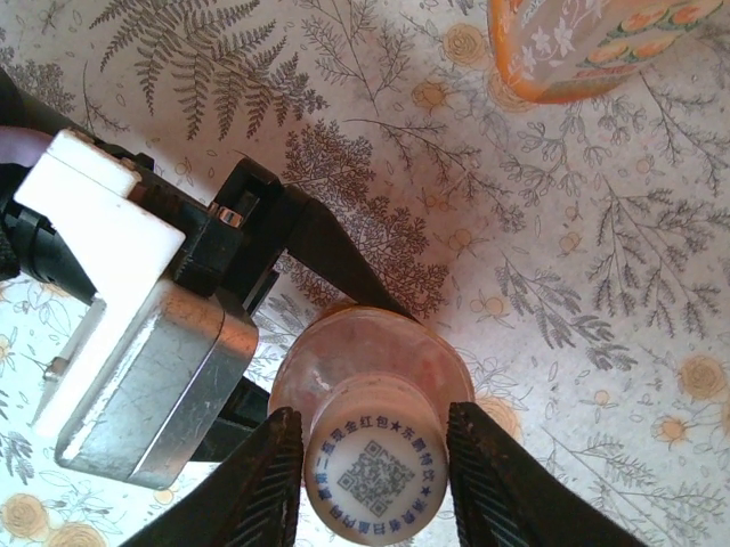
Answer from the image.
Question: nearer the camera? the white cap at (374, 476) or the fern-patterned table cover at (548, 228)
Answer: That's the white cap.

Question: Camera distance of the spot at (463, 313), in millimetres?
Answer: I'd estimate 277 mm.

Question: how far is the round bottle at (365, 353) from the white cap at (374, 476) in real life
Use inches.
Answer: The distance is about 1.6 in.

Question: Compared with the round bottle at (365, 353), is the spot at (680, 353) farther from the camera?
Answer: yes

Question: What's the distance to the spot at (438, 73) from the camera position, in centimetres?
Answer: That's 27.9 cm.

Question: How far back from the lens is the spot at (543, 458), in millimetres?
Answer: I'd say 276 mm.

